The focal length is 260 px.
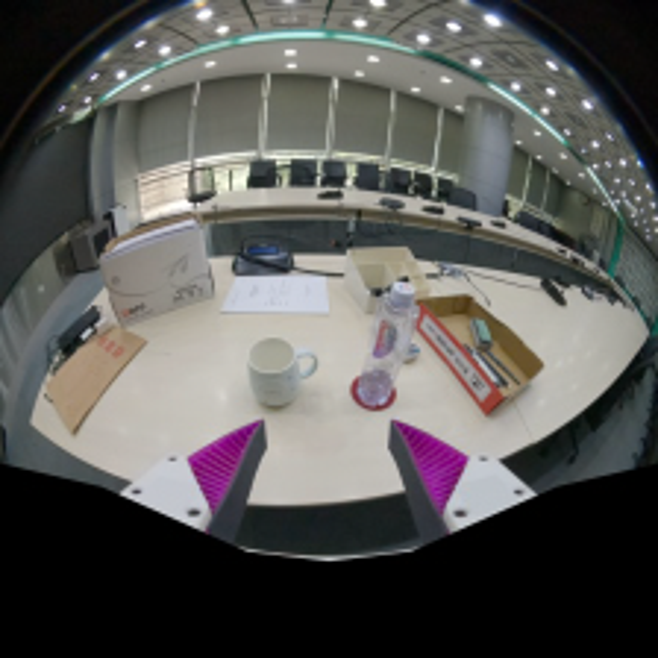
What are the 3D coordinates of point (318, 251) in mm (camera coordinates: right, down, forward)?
(-108, -696, 2267)

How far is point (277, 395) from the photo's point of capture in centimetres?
40.4

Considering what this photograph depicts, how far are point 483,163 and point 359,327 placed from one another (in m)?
4.437

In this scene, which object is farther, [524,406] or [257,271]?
[257,271]

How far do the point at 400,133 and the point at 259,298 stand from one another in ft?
19.011

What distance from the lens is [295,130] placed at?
3.870 meters

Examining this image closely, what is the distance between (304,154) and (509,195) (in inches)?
238.46

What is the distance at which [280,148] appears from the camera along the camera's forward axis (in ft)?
13.283

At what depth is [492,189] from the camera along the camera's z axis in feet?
10.663

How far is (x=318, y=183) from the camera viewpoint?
449.9 cm

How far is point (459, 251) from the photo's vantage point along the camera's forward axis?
216.7 cm

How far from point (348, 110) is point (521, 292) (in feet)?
16.854

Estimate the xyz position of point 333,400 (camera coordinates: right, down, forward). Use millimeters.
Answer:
(5, 136, 464)

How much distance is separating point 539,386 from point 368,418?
0.501 m

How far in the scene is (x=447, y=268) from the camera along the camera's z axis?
0.961 meters

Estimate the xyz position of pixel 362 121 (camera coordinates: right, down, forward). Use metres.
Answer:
(0.670, -4.278, 3.997)

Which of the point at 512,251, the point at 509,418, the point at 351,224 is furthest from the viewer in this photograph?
the point at 512,251

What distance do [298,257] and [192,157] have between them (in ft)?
15.496

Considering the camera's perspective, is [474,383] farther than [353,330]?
No

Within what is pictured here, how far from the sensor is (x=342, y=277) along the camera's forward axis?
0.836 metres

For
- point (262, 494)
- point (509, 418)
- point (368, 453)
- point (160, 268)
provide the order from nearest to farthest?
point (262, 494)
point (368, 453)
point (509, 418)
point (160, 268)

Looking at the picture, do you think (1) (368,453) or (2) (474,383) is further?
(2) (474,383)

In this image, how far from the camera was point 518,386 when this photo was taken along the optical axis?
0.502 metres
